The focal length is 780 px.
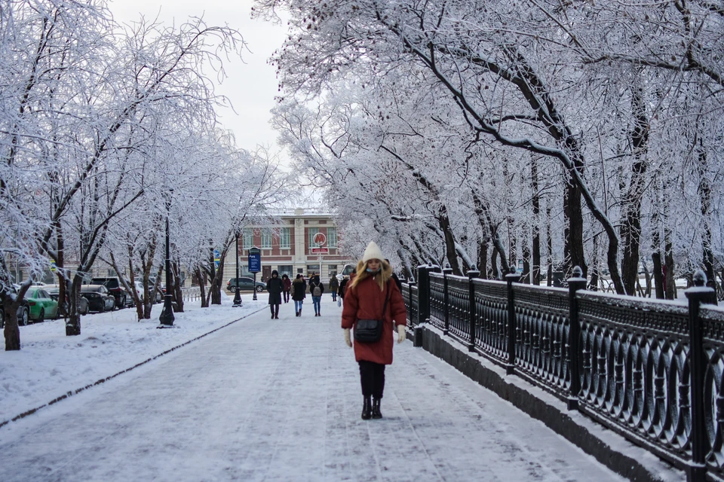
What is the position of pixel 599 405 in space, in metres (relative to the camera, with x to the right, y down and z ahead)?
(1.91, 1.33, 6.32)

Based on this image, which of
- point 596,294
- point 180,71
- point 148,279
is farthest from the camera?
point 148,279

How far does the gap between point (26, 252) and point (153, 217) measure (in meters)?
9.31

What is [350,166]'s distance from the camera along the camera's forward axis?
100 ft

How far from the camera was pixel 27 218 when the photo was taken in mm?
12492

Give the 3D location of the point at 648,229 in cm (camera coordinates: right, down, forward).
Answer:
(819, -33, 2244)

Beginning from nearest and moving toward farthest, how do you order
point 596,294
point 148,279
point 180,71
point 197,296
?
1. point 596,294
2. point 180,71
3. point 148,279
4. point 197,296

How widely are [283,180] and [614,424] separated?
123 feet

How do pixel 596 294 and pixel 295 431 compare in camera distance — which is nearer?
pixel 596 294

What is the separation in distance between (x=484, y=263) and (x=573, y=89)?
58.7 feet

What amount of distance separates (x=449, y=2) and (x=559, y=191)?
14.4m

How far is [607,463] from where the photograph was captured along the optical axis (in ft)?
19.1

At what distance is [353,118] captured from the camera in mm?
33500

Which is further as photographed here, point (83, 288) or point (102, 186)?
point (83, 288)

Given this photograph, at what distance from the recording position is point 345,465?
244 inches

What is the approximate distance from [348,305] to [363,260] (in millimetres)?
491

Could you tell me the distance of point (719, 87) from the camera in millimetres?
10461

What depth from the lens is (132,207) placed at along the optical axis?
20.2 m

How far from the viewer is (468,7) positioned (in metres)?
11.2

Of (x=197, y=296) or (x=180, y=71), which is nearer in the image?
(x=180, y=71)

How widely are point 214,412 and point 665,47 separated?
21.2ft

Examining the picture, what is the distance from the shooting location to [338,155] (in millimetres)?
32688

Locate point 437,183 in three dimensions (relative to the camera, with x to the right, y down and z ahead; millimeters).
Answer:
(2330, -1773, 24109)
